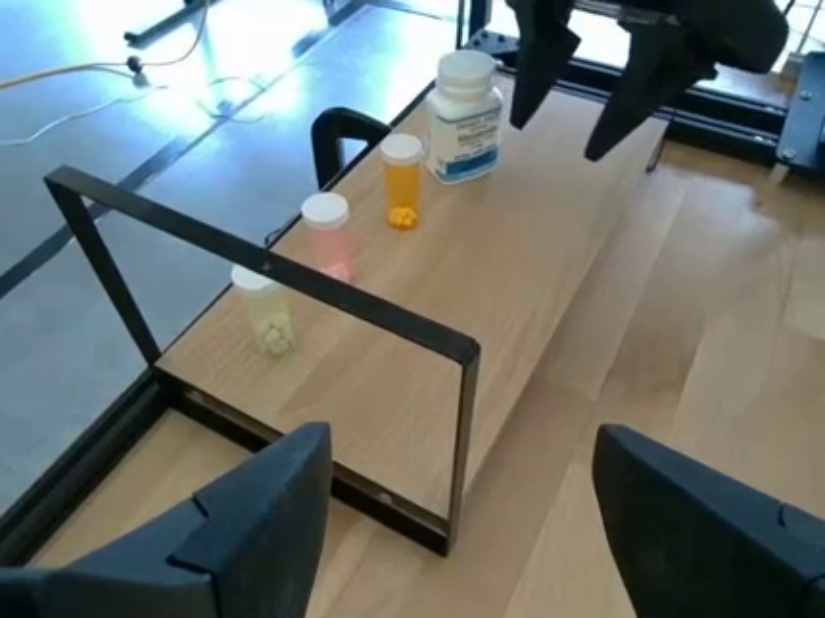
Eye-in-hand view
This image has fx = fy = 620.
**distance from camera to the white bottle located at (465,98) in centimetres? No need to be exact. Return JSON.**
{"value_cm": 42}

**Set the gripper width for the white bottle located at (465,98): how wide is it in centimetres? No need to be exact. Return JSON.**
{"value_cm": 5}

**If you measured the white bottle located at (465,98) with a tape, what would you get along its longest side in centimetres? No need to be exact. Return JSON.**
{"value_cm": 9}

